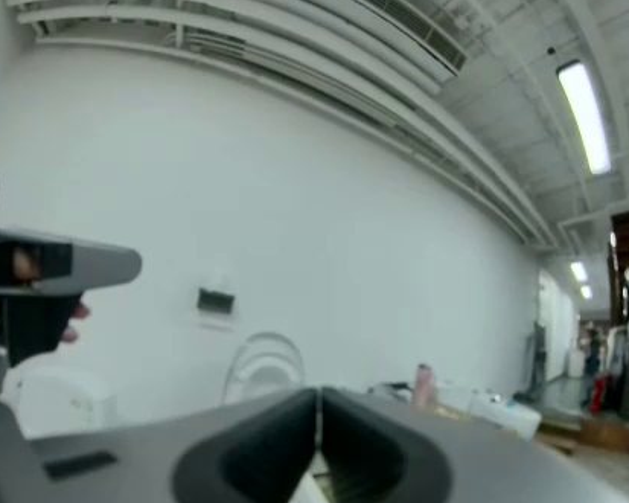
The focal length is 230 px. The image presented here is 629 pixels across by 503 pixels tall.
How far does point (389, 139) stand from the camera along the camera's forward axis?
1678 mm

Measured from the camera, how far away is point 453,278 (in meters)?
1.840

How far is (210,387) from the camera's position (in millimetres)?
956

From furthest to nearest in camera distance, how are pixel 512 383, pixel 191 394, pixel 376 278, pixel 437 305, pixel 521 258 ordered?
pixel 521 258
pixel 512 383
pixel 437 305
pixel 376 278
pixel 191 394

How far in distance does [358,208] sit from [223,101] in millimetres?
1130

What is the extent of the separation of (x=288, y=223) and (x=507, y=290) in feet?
9.212

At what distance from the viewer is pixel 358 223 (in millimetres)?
1514

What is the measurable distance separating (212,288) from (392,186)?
57.73 inches

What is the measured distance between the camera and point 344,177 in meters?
1.550

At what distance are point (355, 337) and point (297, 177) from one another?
3.455ft

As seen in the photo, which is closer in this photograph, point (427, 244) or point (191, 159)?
point (191, 159)

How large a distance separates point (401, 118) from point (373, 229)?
0.901m

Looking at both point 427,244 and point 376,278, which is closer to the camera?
point 376,278

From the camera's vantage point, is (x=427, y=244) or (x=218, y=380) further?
(x=427, y=244)

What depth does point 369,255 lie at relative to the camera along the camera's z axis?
4.912 feet

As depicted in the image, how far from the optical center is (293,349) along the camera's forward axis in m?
0.991

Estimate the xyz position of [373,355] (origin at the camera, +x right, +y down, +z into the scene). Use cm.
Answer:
(38.9, 67.4, 136.2)

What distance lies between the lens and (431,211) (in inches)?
74.08

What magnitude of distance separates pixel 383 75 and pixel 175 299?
172.1cm

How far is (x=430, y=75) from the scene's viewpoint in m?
1.252

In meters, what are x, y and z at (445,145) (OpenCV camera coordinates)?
(1.031, -0.864, 1.621)

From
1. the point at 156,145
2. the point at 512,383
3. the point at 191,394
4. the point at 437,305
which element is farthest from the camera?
the point at 512,383

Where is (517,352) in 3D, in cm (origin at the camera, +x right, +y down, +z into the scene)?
(271.5, 128.0, 225.8)
